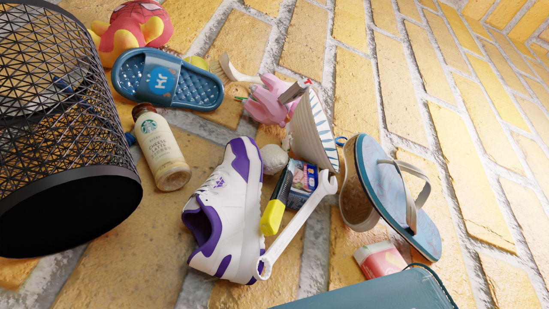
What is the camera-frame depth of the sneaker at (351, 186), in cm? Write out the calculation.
Edges: (347, 140), (366, 231)
True span across the line of sight ≈ 18.1 cm
Apparent span = sqrt((366 - 347)^2 + (231 - 140)^2) = 93 px
Focal length ≈ 390 px
Depth = focal length * true span / apparent span = 390 * 18.1 / 93 = 75.9 cm
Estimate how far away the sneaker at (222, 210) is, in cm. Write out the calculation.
Edges: (240, 136), (244, 284)
True span across the line of sight ≈ 22.0 cm
Apparent span = sqrt((244 - 240)^2 + (284 - 136)^2) = 148 px
Depth = focal length * true span / apparent span = 390 * 22.0 / 148 = 58.0 cm
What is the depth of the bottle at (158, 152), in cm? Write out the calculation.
Edges: (137, 104), (179, 189)
True span across the line of sight ≈ 15.3 cm
Apparent span = sqrt((179 - 137)^2 + (189 - 104)^2) = 95 px
Depth = focal length * true span / apparent span = 390 * 15.3 / 95 = 62.8 cm
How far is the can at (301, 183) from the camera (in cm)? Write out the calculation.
Edges: (298, 160), (297, 210)
True span across the line of sight ≈ 8.9 cm
Apparent span = sqrt((298 - 297)^2 + (210 - 160)^2) = 50 px
Depth = focal length * true span / apparent span = 390 * 8.9 / 50 = 69.4 cm
